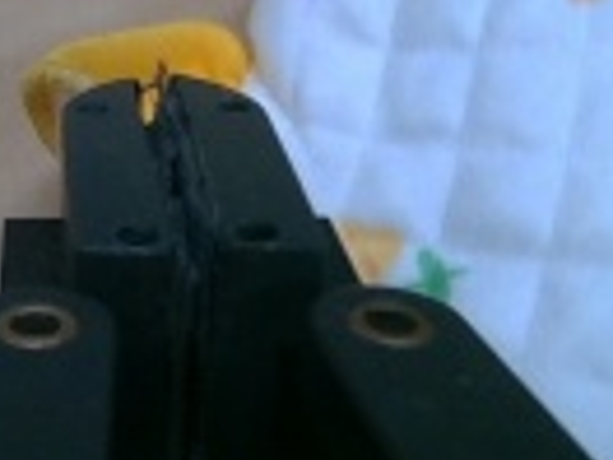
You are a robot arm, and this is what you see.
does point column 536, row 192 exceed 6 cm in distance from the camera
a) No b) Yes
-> b
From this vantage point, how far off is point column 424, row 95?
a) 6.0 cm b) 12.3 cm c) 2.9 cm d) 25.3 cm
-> b
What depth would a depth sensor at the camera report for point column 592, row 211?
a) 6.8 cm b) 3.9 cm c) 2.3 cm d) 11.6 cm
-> d
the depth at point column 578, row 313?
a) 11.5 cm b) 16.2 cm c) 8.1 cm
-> a
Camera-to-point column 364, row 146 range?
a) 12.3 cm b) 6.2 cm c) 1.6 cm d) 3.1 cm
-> a
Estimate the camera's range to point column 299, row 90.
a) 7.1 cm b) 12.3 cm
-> b
